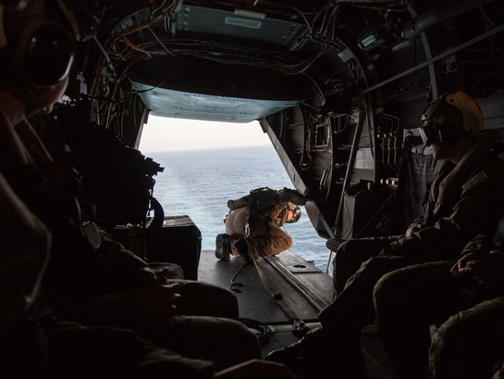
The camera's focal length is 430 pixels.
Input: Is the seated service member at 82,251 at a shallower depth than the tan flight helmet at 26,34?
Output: no
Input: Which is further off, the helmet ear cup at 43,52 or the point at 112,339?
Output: the helmet ear cup at 43,52
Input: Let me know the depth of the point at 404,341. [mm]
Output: 1454 mm
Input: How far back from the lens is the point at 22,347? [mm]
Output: 621 mm
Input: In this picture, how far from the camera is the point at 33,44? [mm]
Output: 855 mm
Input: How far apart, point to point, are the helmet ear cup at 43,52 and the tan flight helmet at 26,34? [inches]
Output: 1.9 in
